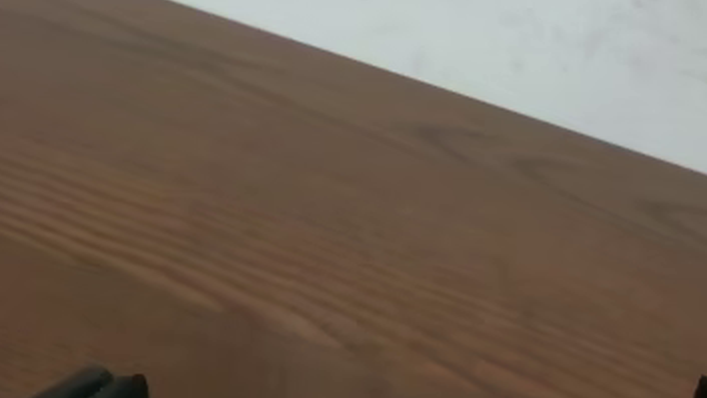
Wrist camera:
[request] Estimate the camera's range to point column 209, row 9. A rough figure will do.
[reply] Somewhere near 63 centimeters.
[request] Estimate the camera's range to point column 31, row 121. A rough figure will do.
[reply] Somewhere near 43 centimeters.
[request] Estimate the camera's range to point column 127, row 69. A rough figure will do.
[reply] Somewhere near 51 centimeters.
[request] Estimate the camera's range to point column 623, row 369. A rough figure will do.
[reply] Somewhere near 36 centimeters.
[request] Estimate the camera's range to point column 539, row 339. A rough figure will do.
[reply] Somewhere near 36 centimeters.
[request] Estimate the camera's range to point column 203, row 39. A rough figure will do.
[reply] Somewhere near 58 centimeters.
